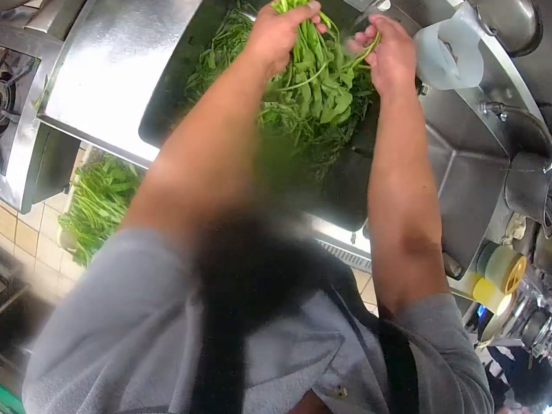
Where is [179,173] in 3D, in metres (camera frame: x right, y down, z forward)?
(-0.106, -0.037, 0.284)

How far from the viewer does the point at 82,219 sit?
0.574 metres

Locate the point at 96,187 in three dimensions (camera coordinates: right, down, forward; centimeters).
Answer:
(-45.3, -4.5, 57.5)

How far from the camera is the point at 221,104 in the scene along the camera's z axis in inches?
11.94

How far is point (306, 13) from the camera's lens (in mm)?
292

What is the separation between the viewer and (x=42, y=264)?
3.740ft

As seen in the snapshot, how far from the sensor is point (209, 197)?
27.9 centimetres

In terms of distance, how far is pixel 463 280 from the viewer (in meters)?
0.716

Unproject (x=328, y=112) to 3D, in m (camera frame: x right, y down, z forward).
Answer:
(0.100, -0.173, 0.472)

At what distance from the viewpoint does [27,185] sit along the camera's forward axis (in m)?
0.435

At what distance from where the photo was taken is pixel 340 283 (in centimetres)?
31.3

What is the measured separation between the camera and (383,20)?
314mm
